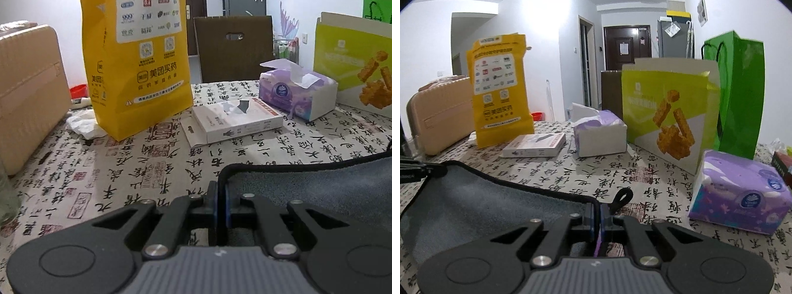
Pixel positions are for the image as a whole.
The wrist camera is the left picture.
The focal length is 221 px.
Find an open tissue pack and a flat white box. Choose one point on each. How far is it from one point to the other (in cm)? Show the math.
Open tissue pack: pixel (296, 95), depth ≈ 35.8 cm
Flat white box: pixel (237, 119), depth ≈ 33.7 cm
Difference across the image ≈ 11.2 cm
Depth difference = 35.8 - 33.7 = 2.1 cm
Distance = √(difference across the image² + depth difference²) = √(11.2² + 2.1²) = 11.4 cm
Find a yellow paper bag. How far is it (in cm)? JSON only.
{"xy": [135, 48], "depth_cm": 27.4}
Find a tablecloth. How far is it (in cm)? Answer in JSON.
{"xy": [135, 171], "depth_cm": 27.1}
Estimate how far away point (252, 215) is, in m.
0.090
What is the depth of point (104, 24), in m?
0.275
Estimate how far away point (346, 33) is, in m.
0.348
